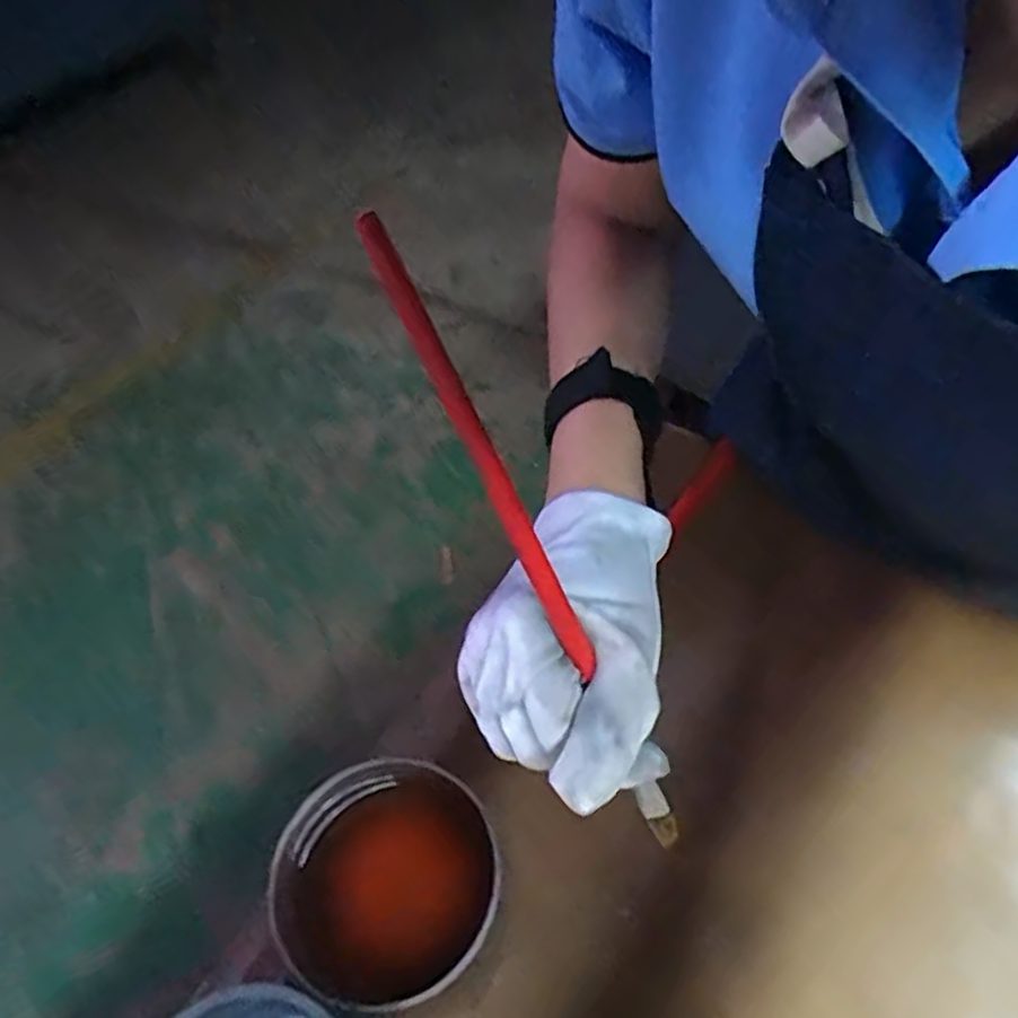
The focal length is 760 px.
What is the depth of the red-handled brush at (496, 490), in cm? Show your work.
Edges: (363, 211), (673, 844)
Physical span parallel to the image plane ≈ 25.5 cm
Span in the image = √((673 - 363)² + (844 - 211)²) = 705 px
Distance from the camera = focal length · physical span / span in the image = 760 · 25.5 / 705 = 27.5 cm
